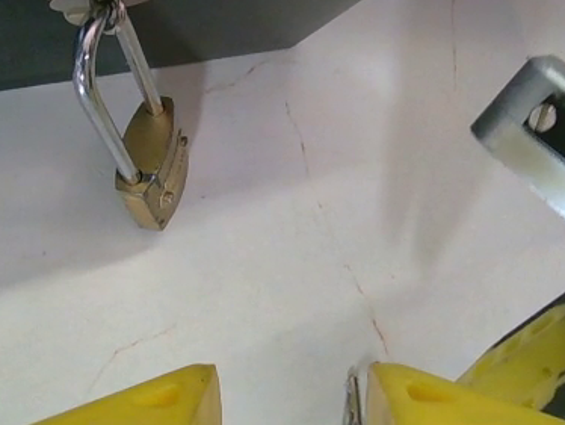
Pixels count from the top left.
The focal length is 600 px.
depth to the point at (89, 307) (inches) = 6.3
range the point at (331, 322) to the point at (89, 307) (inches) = 3.5
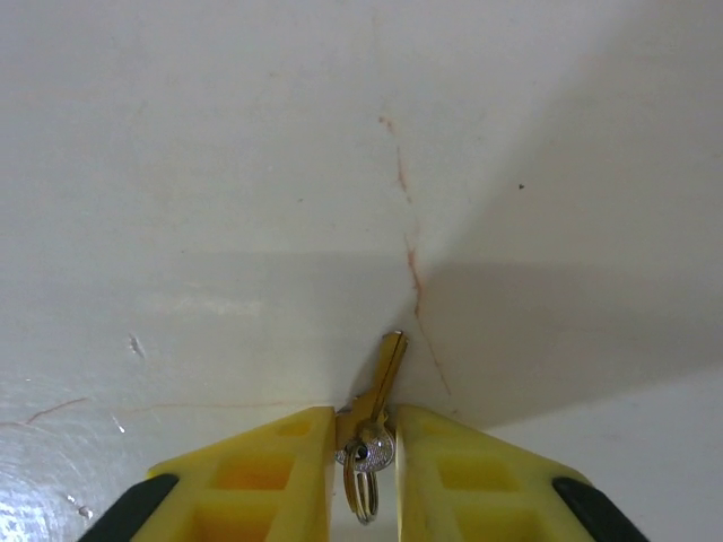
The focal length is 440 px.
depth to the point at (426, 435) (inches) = 3.1
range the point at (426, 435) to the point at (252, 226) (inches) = 1.9
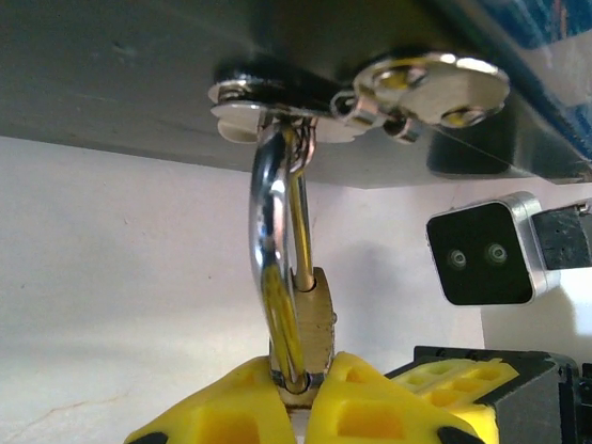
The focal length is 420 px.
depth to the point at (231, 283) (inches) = 5.7
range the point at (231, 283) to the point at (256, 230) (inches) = 3.4
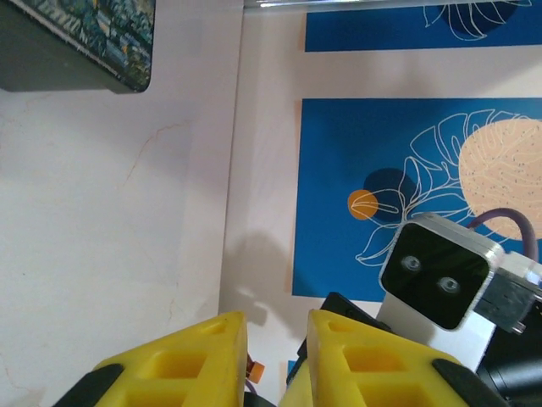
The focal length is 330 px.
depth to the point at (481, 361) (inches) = 7.8
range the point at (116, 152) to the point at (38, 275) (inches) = 4.9
